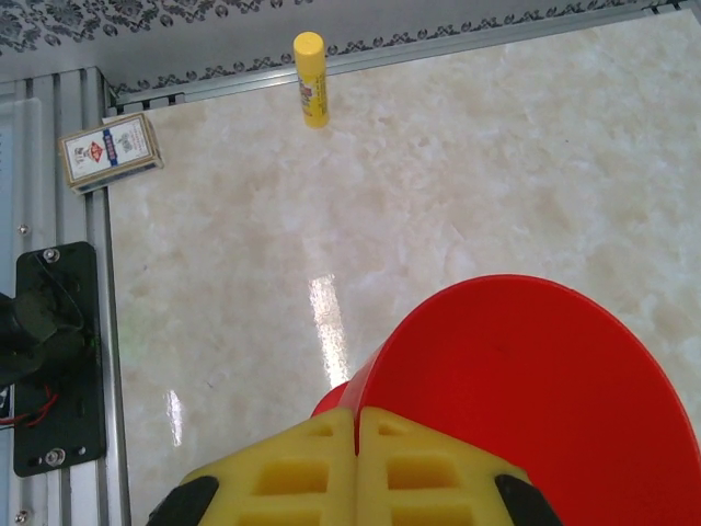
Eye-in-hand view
further back: the small card box @ (110, 151) or the red bowl @ (526, 384):
the small card box
farther from lens, the point at (386, 106) or the yellow stick @ (310, 79):
the point at (386, 106)
the point at (351, 266) distance from lens:
41.4 centimetres
